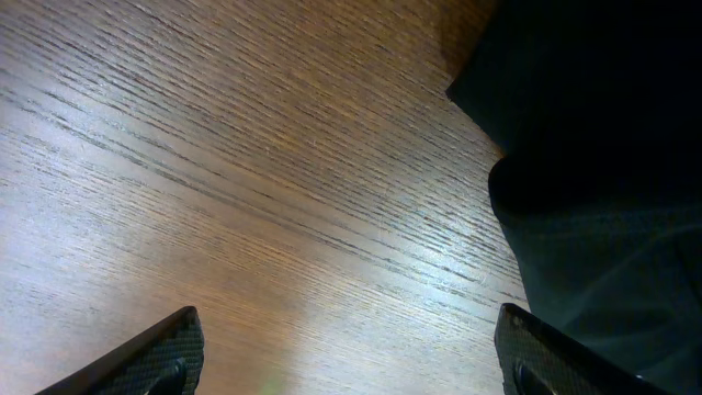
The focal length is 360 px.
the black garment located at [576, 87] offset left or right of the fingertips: right 5.9 centimeters
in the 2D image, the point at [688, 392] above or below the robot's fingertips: below
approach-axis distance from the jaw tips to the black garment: 2.5 centimeters
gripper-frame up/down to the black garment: up 5.8 centimeters
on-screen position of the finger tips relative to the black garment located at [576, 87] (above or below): below
